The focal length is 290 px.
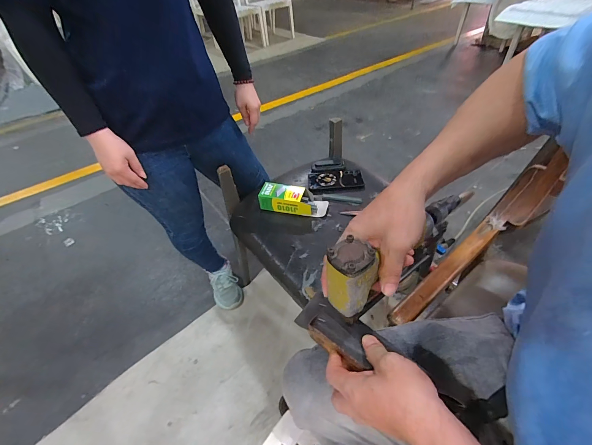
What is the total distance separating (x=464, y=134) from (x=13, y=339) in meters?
1.514

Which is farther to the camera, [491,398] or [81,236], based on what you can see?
[81,236]

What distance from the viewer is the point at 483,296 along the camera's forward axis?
2.075 feet

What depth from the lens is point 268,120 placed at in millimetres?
2190

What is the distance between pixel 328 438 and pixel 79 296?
4.006 feet

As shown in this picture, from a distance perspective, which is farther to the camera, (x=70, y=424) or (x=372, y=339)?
(x=70, y=424)

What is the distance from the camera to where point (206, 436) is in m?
0.839

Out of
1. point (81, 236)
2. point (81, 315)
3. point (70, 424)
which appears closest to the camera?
point (70, 424)

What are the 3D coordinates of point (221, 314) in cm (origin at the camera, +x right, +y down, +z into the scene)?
(-28.1, 34.9, 108.8)

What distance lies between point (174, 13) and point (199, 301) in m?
0.959

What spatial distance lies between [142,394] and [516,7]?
311.5 cm

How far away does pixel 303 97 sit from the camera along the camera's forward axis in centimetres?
255.8

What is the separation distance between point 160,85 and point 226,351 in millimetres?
833

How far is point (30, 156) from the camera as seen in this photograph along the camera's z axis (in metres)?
2.165

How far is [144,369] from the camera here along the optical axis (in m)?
0.972

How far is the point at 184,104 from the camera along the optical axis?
639mm

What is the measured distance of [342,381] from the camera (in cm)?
33.6

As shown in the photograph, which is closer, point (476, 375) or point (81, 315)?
point (476, 375)

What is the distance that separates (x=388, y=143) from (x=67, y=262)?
1922mm

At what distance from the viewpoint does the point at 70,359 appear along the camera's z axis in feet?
3.314

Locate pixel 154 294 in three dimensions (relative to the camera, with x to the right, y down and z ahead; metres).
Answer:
(-0.594, 0.299, 1.202)

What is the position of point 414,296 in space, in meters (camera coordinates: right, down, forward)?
(0.217, 0.135, 0.524)

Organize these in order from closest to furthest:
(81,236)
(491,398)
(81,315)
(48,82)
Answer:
(491,398) < (48,82) < (81,315) < (81,236)
